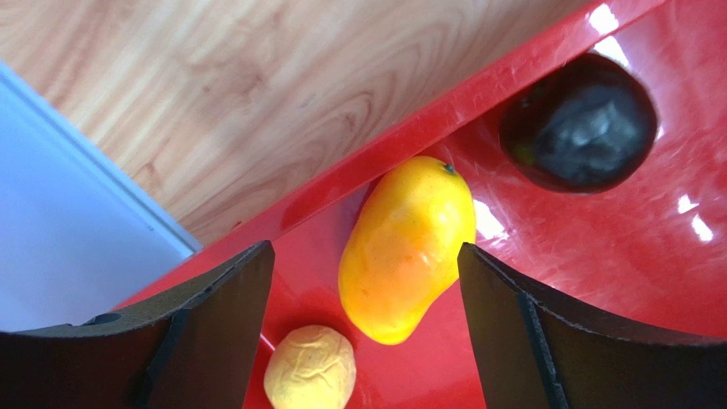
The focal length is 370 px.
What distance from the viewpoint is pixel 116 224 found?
0.261 meters

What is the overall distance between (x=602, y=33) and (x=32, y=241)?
1.210ft

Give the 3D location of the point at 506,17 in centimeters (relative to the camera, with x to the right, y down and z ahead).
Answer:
(7.2, -10.0, 19.2)

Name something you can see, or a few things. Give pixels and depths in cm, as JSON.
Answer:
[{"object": "mango", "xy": [408, 247], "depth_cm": 18.7}, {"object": "dark fruit", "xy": [580, 124], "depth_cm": 15.3}]

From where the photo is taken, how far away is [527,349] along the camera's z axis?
0.086 metres

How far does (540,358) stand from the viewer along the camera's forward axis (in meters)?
0.080

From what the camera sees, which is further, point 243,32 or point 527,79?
point 243,32

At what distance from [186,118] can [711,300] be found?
1.186ft

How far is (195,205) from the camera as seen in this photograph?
0.250m

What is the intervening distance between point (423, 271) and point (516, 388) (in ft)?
0.316

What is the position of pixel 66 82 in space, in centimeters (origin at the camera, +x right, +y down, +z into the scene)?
(-18.5, -7.7, 22.3)

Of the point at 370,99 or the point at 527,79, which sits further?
the point at 370,99

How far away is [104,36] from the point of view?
0.693 feet

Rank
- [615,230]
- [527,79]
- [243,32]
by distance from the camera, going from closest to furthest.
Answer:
[527,79] → [243,32] → [615,230]

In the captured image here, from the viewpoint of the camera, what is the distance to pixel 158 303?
0.282 feet

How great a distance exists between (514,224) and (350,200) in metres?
0.106

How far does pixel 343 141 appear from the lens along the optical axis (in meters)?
0.224

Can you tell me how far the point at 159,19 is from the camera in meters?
0.205
